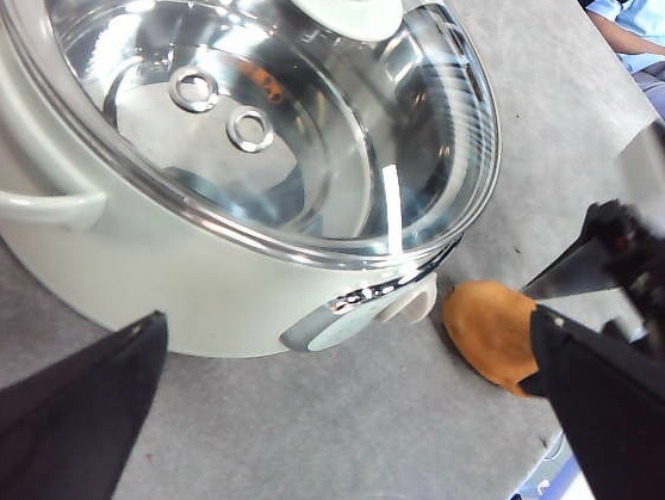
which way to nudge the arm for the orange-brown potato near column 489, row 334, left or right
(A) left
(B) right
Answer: (B)
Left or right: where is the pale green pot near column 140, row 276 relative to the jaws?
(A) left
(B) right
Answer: (A)
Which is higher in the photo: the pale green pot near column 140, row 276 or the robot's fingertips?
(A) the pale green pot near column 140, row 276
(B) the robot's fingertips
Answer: (A)
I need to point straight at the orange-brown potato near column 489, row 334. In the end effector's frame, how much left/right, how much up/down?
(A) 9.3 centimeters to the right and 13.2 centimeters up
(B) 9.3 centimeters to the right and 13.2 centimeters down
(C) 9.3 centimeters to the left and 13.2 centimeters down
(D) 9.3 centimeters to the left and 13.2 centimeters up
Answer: (B)
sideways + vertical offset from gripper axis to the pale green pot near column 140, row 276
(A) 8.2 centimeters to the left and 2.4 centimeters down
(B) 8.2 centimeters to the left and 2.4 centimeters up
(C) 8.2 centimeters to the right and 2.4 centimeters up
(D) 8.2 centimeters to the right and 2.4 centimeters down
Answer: (A)
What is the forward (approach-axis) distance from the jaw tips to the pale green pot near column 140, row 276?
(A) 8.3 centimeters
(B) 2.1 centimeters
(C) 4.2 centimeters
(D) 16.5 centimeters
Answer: (A)
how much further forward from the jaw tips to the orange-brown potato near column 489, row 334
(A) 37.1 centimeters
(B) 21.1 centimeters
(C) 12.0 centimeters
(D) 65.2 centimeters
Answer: (B)
